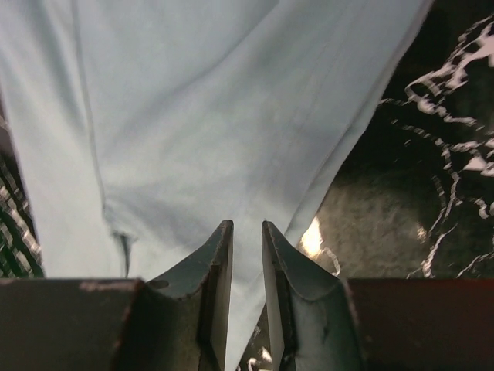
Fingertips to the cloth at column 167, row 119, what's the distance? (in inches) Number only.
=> 3.6
